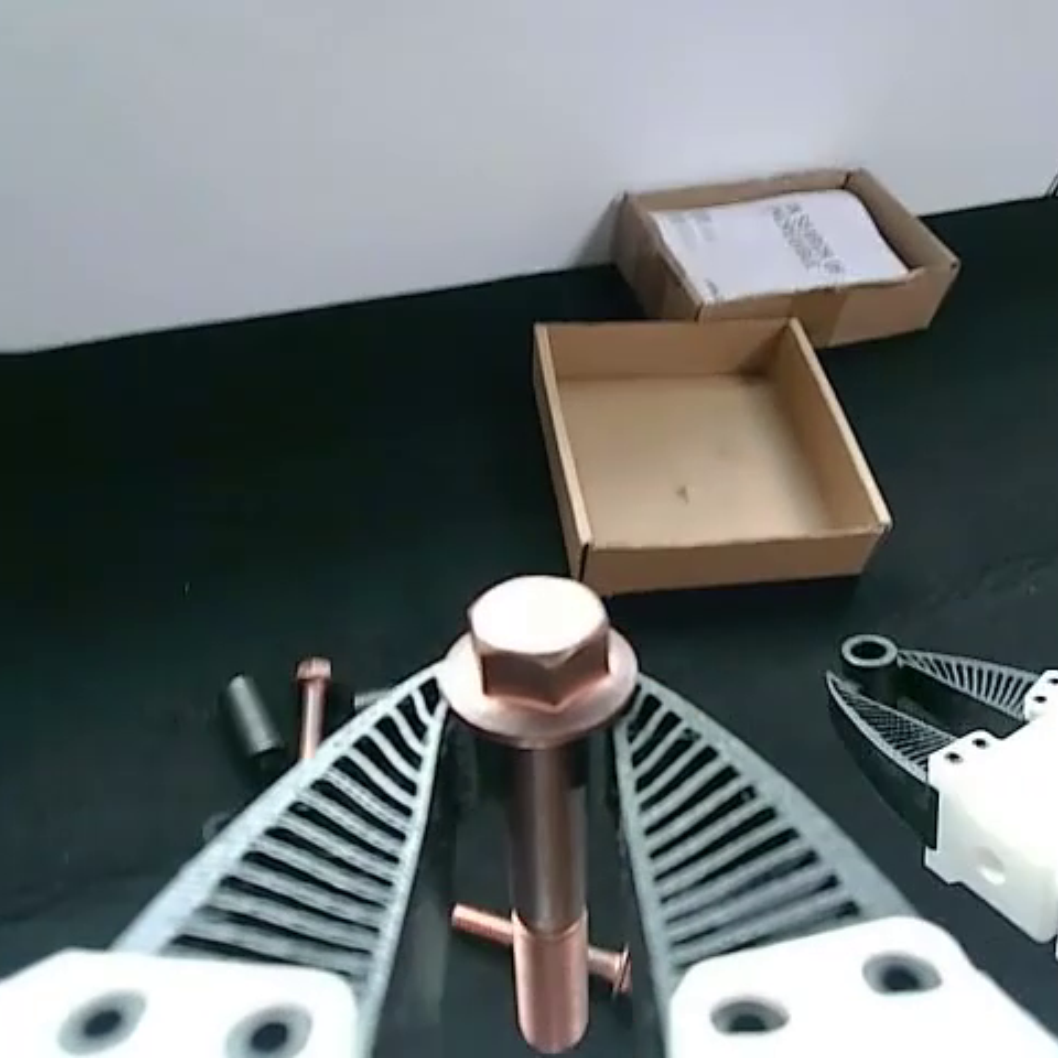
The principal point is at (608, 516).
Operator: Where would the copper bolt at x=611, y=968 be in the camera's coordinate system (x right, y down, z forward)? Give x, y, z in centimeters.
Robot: (0.0, 16.8, 37.2)
